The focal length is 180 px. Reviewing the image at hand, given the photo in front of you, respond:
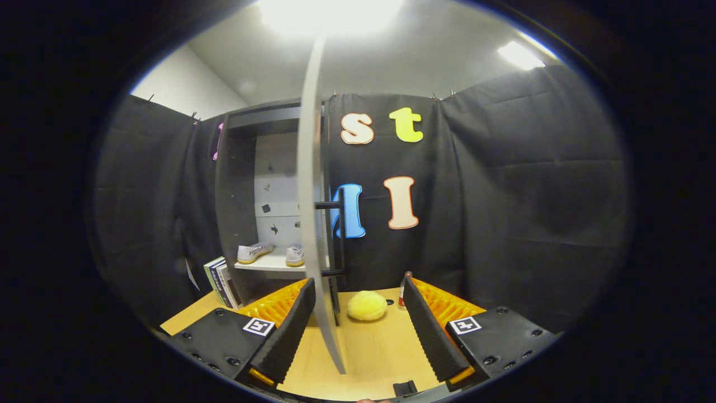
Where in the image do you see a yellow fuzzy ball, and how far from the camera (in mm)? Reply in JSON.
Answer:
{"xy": [367, 305], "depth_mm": 626}

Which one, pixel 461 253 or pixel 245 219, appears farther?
pixel 461 253

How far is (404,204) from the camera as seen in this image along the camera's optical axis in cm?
94.8

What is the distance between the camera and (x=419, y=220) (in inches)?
37.41

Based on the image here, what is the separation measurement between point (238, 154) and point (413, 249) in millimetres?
987

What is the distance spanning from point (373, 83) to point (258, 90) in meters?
0.952

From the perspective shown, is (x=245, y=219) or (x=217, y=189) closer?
(x=217, y=189)

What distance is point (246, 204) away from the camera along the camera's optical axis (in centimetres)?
65.3

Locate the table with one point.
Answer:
(380, 347)

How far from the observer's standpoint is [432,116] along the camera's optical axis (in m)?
0.941

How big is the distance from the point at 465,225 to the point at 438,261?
10.85 inches

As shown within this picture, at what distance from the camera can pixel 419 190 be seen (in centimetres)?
95.1

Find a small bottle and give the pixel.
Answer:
(404, 291)

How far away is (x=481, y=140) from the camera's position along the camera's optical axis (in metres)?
0.720

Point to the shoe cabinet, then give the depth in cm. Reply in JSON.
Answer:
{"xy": [240, 184], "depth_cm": 60.2}

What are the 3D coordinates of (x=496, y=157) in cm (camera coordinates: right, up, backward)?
(62.6, 27.9, -66.1)

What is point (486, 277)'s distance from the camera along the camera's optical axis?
701 millimetres

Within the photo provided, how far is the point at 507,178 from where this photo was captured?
62.7 centimetres

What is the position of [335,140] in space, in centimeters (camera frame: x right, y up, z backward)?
(-14.5, 41.9, -91.8)

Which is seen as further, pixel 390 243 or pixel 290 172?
pixel 390 243

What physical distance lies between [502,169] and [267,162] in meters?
1.085
